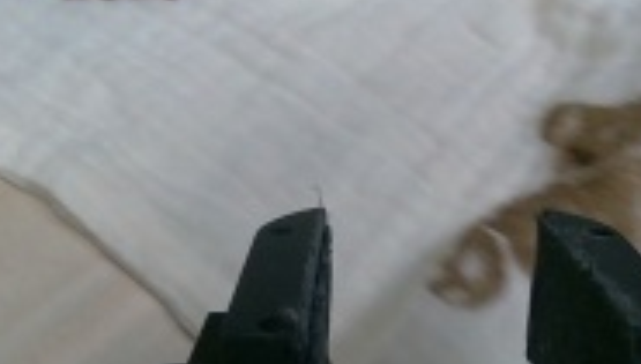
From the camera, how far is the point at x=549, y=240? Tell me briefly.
Around 9.7 centimetres.

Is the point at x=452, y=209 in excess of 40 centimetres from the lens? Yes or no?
No.

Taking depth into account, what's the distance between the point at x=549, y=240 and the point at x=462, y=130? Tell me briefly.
approx 10.1 centimetres

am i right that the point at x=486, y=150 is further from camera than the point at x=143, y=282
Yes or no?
Yes.

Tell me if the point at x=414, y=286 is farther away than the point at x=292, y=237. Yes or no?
Yes.

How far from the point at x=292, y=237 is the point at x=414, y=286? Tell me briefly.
Somewhere around 7.8 centimetres.

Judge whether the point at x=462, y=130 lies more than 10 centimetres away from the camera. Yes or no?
Yes.

